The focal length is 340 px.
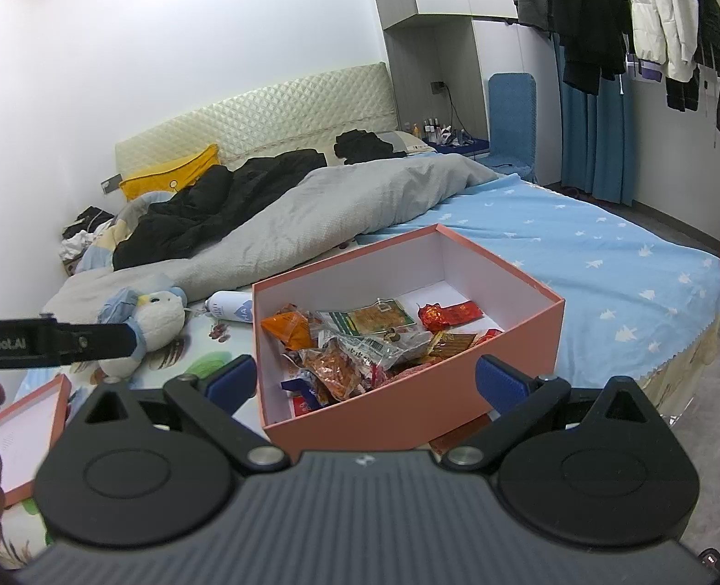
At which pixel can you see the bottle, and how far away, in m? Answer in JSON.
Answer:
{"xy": [231, 306], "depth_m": 0.628}

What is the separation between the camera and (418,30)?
1.734m

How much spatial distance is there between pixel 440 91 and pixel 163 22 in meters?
1.925

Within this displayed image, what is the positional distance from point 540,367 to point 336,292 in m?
0.347

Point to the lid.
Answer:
[36, 433]

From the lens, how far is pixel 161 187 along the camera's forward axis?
1.655 metres

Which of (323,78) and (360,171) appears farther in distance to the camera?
(323,78)

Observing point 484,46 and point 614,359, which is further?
point 484,46

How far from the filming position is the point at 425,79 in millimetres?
1937

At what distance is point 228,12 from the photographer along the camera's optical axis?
1451 mm

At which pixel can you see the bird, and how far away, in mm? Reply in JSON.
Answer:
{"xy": [155, 318], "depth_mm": 579}

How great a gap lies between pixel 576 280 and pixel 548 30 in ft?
4.521

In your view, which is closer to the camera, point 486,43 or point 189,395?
point 189,395

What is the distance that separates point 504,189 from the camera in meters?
0.959

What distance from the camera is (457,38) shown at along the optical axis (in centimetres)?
159.4

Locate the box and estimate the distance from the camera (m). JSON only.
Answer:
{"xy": [407, 419], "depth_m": 0.317}

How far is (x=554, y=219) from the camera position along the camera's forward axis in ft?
2.438

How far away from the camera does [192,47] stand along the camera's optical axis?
149.8cm

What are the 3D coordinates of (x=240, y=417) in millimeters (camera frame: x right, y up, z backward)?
(-171, -180, -445)

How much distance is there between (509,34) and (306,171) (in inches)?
65.85

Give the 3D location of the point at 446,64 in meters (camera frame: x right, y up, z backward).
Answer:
(0.563, 1.496, -1.828)
